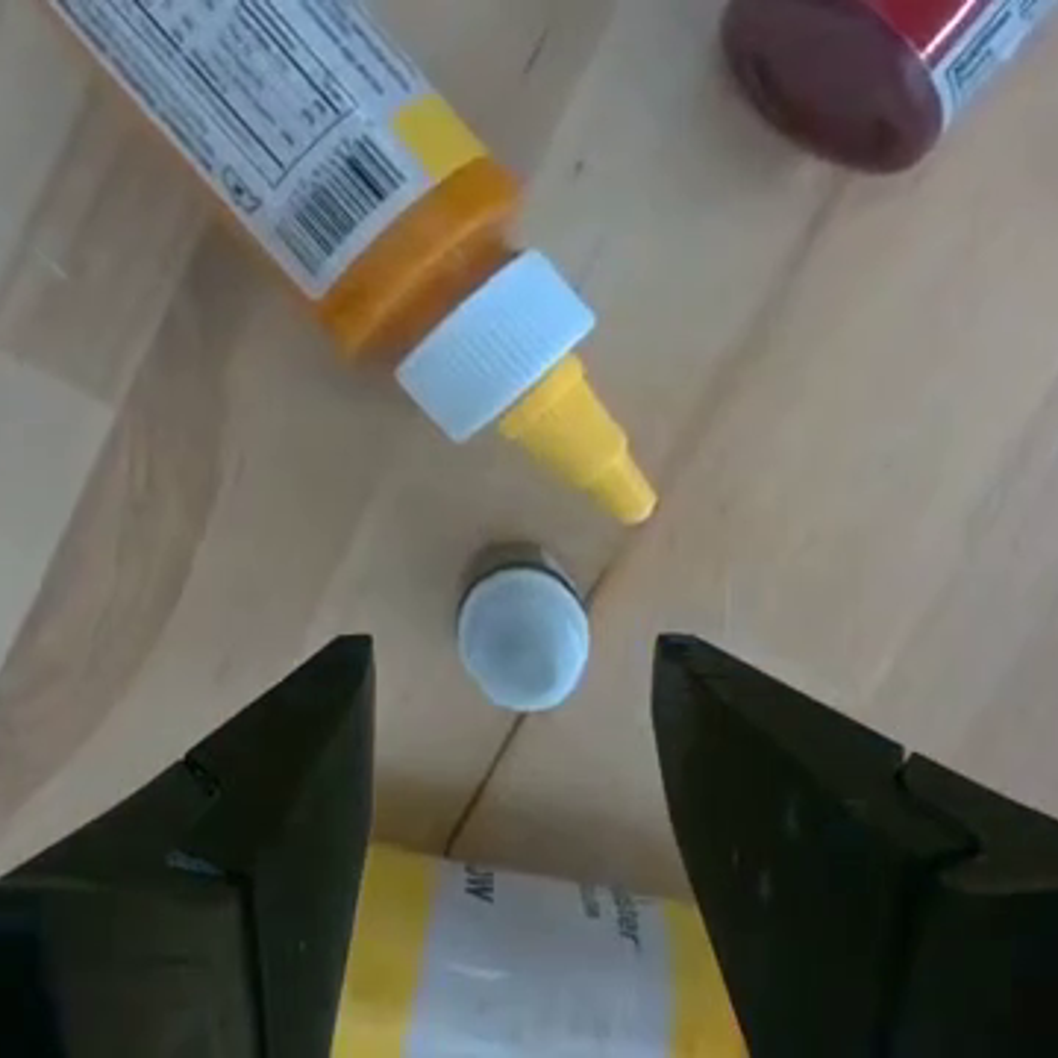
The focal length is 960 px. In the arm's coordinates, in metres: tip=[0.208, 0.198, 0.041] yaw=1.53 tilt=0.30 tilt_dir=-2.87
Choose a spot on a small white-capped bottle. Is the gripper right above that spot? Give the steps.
Small white-capped bottle: pixel (524, 630)
Going straight down, the gripper lands at: (534, 669)
Offset right in the picture ≈ -0.001 m
Offset up in the picture ≈ 0.005 m
Picture right, in the arm's axes = (cos(yaw), sin(yaw)) = (cos(1.53), sin(1.53)) = (0.041, 0.999)
Picture up, in the arm's axes = (-sin(yaw), cos(yaw)) = (-0.999, 0.041)
Move = offset right × picture right + offset up × picture up = -0.001 × (0.041, 0.999) + 0.005 × (-0.999, 0.041) = (-0.005, -0.001) m
Target = tip + move = (0.208, 0.198) + (-0.005, -0.001) = (0.203, 0.197) m
Length of the move = √((-0.005)² + (-0.001)²) = 0.005 m
Lined up (within 0.02 m)? 0.005 < 0.02, so yes
